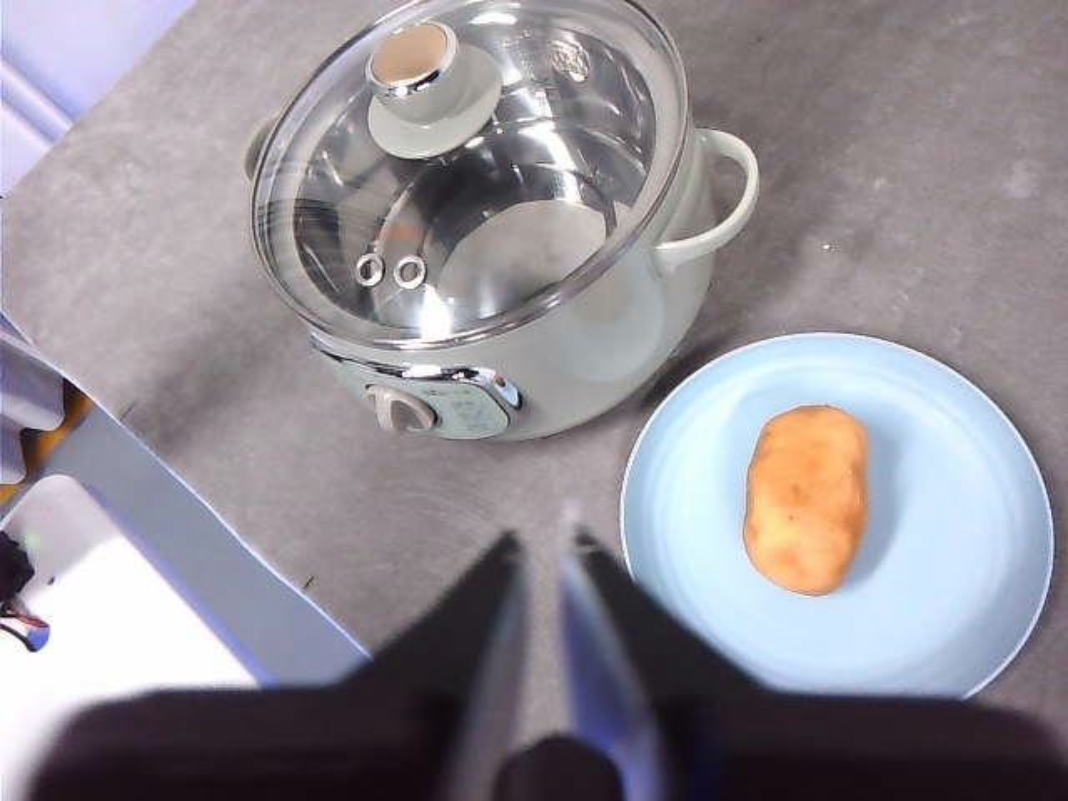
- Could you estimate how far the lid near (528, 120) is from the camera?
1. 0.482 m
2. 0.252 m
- 1. 0.482 m
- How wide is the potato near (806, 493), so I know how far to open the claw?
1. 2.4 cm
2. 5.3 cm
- 2. 5.3 cm
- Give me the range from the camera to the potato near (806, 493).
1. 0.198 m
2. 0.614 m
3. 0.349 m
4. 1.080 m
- 3. 0.349 m
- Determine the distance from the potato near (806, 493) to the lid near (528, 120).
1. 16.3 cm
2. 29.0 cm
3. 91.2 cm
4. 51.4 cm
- 2. 29.0 cm
